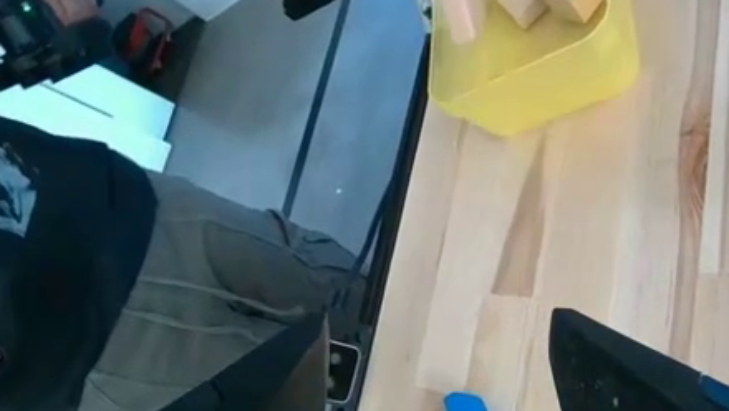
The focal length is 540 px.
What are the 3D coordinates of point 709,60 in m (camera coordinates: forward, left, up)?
(0.307, -0.201, 0.084)

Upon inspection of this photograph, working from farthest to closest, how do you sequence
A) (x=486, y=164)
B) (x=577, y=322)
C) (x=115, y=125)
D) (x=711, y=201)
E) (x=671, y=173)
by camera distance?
(x=115, y=125) → (x=486, y=164) → (x=671, y=173) → (x=711, y=201) → (x=577, y=322)

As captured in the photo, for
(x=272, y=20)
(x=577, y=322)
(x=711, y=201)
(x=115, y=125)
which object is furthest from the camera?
(x=115, y=125)

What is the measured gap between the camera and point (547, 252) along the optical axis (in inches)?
13.24

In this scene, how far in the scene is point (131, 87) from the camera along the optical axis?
358.4 cm

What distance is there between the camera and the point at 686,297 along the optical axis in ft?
0.878

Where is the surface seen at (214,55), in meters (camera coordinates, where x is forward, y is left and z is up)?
(3.568, 0.953, 0.953)

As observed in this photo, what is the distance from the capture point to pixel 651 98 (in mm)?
325

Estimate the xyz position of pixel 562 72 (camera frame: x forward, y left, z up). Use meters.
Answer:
(0.320, -0.118, 0.079)

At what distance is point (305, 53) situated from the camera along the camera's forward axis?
263.2cm

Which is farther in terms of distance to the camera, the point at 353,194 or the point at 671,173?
the point at 353,194

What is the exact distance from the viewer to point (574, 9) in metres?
0.366

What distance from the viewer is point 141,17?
397.5 cm

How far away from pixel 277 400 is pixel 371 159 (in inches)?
72.82

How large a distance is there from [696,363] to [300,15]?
2.097 feet

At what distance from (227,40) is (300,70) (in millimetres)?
1116

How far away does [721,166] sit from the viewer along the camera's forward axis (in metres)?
0.280

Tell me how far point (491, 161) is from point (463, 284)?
94mm

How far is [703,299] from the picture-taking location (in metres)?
0.262

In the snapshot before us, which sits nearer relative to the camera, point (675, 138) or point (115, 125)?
point (675, 138)

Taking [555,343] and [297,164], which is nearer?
[555,343]

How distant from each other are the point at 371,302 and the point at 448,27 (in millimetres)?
219

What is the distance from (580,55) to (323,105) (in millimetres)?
2051
